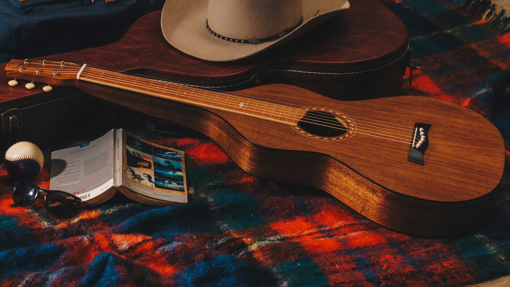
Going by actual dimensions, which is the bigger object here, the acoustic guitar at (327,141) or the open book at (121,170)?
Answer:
That's the acoustic guitar.
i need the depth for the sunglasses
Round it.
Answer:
The camera is 102 centimeters from the sunglasses.
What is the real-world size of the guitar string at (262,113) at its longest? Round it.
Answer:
I make the guitar string at (262,113) about 72 centimeters.
